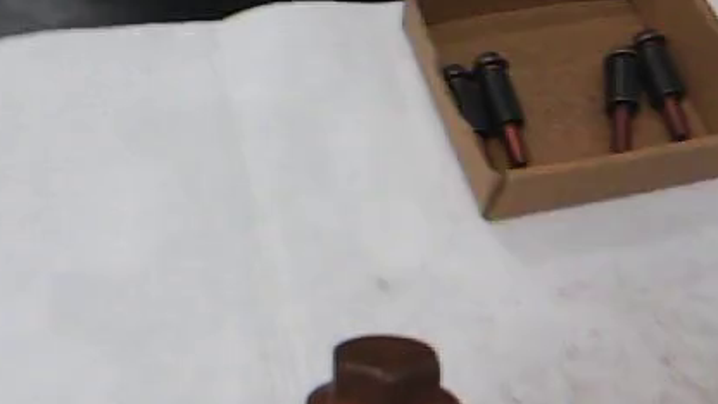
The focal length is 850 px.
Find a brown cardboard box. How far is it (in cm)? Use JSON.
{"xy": [554, 7], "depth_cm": 52.7}
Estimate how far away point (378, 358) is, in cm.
10.8
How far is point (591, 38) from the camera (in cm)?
51.5
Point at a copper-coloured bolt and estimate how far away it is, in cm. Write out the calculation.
Location: (385, 396)
Endpoints: (316, 390), (442, 390)
Size in pixels = 442 - 316 = 126 px
True size ≈ 1.7 cm
Distance from the camera = focal length * true size / size in pixels = 850 * 1.7 / 126 = 11.5 cm
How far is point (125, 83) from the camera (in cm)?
46.1
